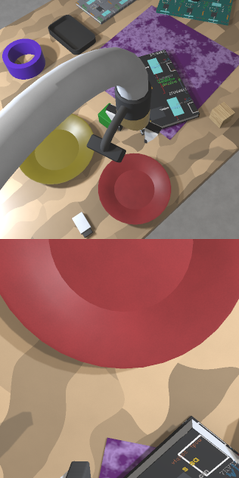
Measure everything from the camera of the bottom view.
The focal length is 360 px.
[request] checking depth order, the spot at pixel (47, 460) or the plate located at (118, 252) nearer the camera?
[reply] plate located at (118, 252)
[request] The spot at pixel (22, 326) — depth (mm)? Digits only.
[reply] 265
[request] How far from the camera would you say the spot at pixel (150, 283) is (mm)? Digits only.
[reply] 235
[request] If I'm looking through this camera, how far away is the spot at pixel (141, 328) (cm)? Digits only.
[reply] 24.3
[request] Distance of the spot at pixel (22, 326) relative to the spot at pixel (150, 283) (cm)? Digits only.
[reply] 9.6
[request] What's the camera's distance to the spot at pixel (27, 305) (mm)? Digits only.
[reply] 240
